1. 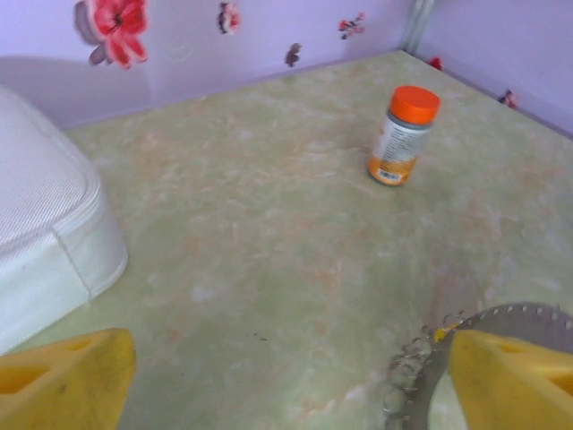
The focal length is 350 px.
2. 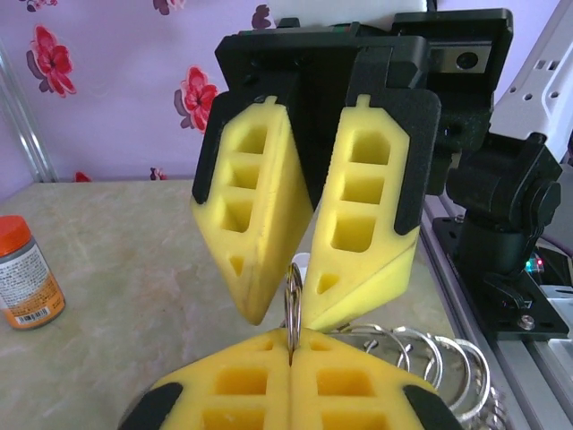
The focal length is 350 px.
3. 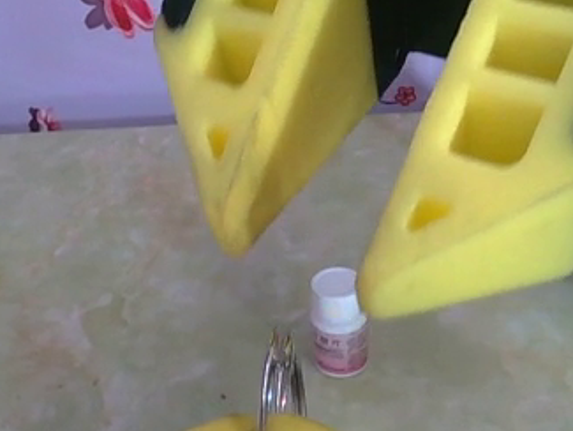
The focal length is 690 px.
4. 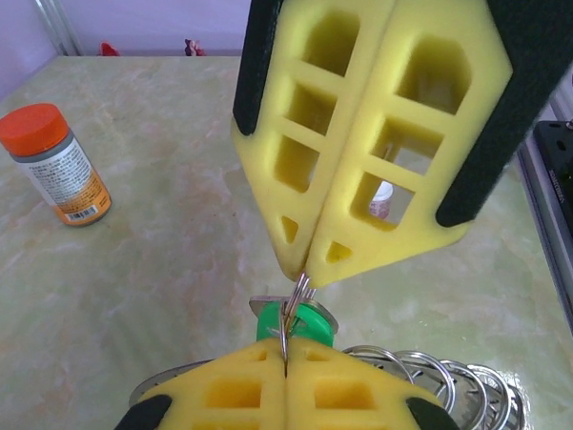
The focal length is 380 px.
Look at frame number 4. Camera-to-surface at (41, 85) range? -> Roughly 59.3 centimeters
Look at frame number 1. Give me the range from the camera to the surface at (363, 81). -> Roughly 63.1 centimeters
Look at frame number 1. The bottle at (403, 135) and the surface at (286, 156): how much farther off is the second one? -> Roughly 7.5 centimeters
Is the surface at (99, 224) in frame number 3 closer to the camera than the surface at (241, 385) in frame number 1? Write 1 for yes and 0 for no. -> 0
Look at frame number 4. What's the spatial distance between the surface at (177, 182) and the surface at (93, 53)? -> Roughly 48.5 centimeters
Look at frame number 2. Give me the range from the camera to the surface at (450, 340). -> Roughly 30.9 centimeters
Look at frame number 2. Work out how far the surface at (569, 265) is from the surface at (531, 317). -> Roughly 12.9 centimeters
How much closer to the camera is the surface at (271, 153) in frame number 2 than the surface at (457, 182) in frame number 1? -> 35.6 centimeters
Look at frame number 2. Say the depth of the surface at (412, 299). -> Roughly 36.2 centimeters
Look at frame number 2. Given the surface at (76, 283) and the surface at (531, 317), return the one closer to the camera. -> The surface at (531, 317)
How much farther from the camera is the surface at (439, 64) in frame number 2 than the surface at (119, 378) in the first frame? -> 2.3 centimeters
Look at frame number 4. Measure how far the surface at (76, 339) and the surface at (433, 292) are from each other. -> Roughly 27.9 centimeters
